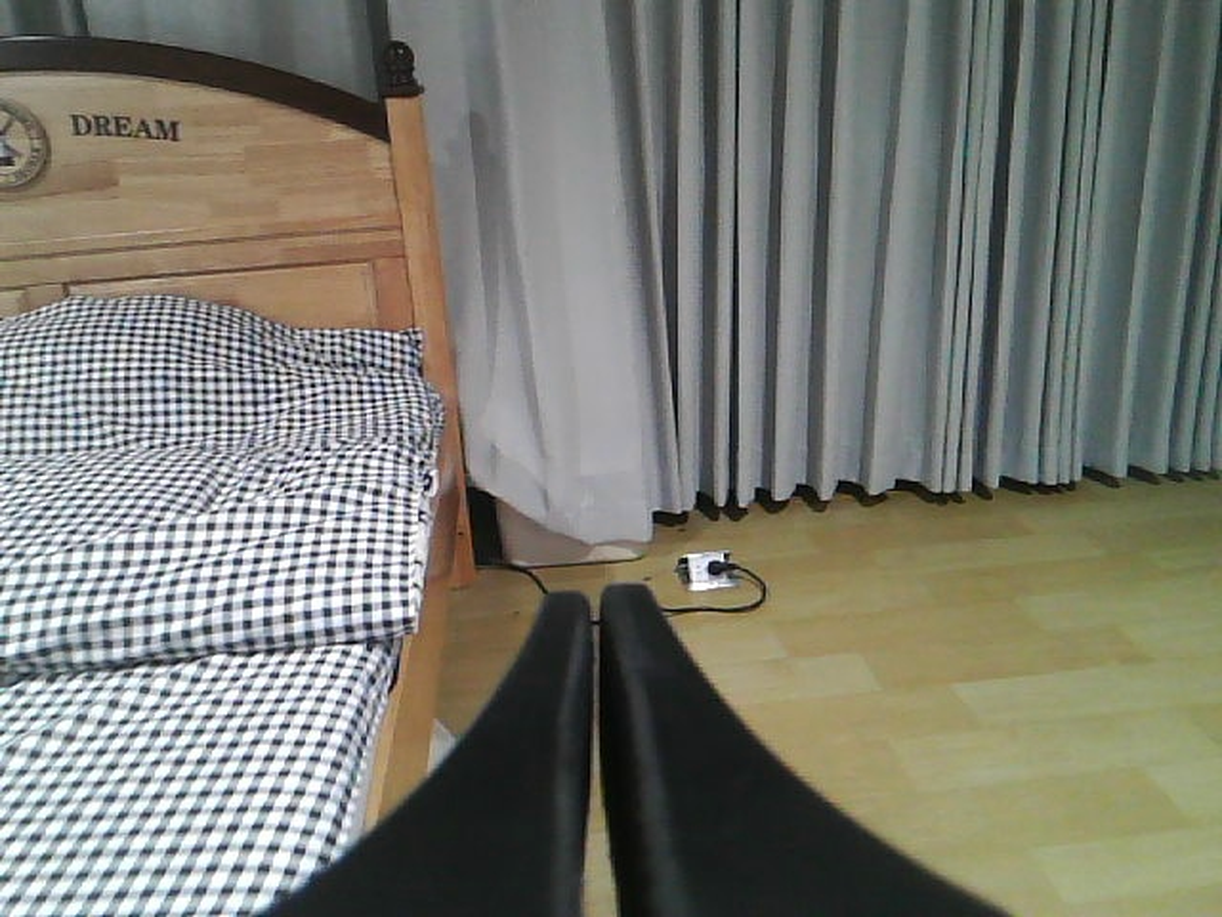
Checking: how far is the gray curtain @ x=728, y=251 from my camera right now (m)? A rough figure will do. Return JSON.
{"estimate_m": 2.09}
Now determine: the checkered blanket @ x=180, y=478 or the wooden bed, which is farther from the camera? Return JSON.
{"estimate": "wooden bed"}
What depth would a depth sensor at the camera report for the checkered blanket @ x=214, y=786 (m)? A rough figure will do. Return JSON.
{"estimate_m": 0.81}
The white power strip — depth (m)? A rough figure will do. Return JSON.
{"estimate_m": 2.04}
